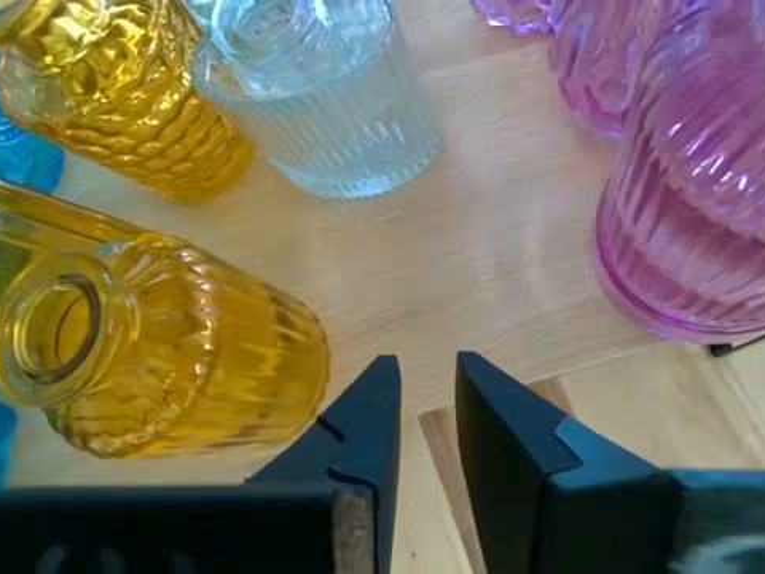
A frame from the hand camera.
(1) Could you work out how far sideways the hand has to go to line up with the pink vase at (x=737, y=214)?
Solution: right: 5.5 cm
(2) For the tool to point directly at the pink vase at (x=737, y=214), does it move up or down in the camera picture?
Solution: up
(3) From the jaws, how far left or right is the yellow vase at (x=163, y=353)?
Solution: left: 6.0 cm
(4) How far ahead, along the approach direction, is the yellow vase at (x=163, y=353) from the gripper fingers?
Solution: about 1.2 cm
